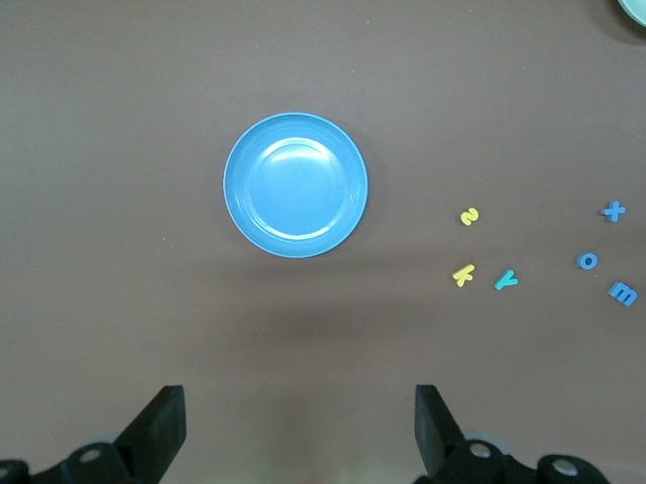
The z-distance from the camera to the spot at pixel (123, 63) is 53 cm.
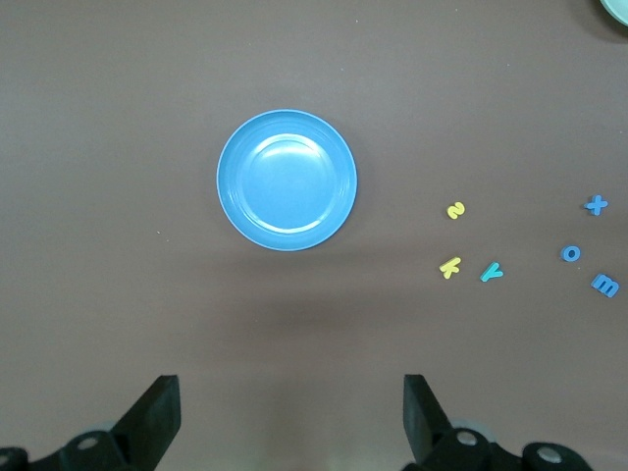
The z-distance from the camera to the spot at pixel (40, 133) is 55 cm.
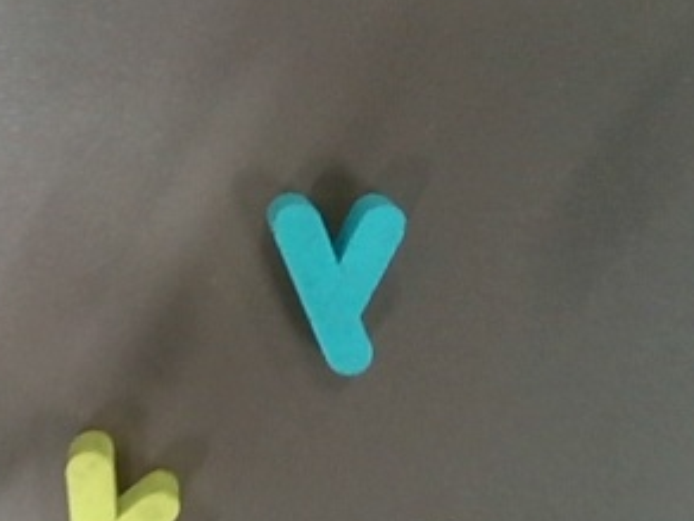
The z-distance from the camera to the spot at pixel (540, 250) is 18 cm.
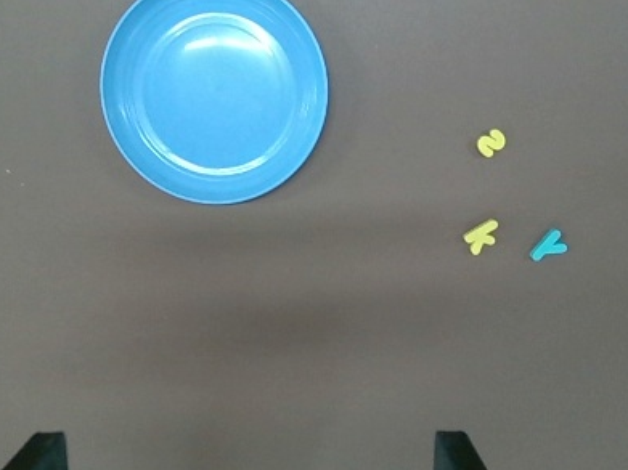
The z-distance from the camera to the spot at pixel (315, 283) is 60 cm.
